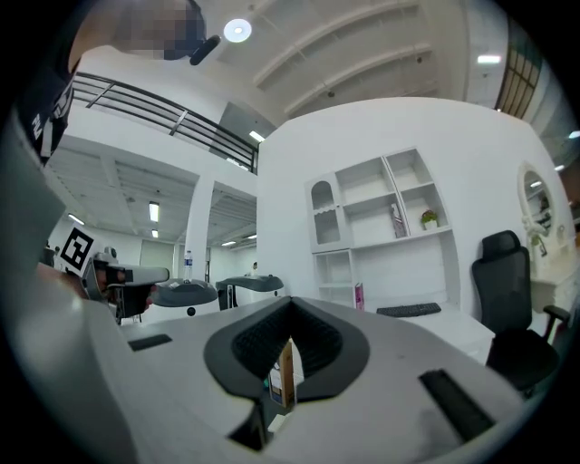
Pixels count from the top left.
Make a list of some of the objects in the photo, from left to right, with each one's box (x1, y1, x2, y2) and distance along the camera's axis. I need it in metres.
1. clear plastic bottle: [184, 250, 193, 282]; 0.894 m
2. white shelf: [311, 180, 335, 210]; 1.170 m
3. white shelf: [314, 209, 340, 245]; 1.058 m
4. white shelf: [319, 286, 354, 308]; 1.123 m
5. white shelf: [336, 158, 395, 204]; 1.142 m
6. white shelf: [343, 192, 396, 214]; 0.976 m
7. white shelf: [345, 201, 396, 245]; 1.109 m
8. pink box: [355, 284, 364, 311]; 0.824 m

